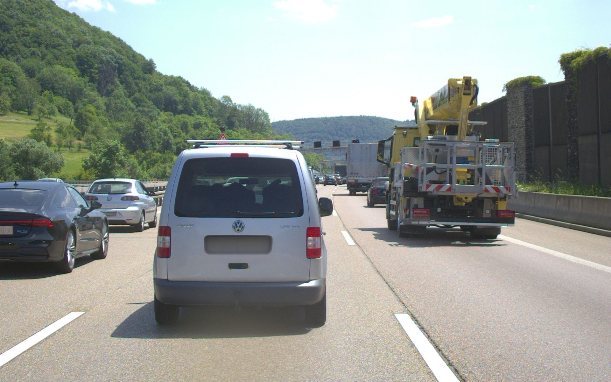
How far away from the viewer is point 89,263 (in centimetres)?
1877

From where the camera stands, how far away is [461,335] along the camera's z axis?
1048 centimetres

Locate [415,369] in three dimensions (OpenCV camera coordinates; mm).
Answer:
(892, 1441, 8656)

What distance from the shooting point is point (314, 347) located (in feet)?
32.6

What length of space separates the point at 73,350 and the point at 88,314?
2.80 metres

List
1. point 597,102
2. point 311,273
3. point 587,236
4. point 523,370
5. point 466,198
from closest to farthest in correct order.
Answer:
point 523,370
point 311,273
point 466,198
point 587,236
point 597,102

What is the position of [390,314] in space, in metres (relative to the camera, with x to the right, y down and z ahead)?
(0.97, 1.41, 12.13)

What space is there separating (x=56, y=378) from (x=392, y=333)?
144 inches

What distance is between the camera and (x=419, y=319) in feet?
38.6

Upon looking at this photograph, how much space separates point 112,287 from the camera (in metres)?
15.0

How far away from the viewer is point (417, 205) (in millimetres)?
25946

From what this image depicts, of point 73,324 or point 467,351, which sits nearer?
point 467,351

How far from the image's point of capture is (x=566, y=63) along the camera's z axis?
4142 centimetres

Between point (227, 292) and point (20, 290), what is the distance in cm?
548

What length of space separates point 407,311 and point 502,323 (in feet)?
4.16

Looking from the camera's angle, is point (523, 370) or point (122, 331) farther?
point (122, 331)

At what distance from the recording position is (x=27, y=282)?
609 inches

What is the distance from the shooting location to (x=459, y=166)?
77.9ft

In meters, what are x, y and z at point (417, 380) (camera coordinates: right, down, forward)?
(0.87, 1.47, 8.33)

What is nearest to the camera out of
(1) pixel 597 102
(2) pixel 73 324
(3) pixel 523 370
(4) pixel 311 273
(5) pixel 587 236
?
(3) pixel 523 370

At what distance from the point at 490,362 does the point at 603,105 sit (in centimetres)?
3133

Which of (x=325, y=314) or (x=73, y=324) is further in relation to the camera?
(x=73, y=324)

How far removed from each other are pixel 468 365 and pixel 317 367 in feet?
4.08
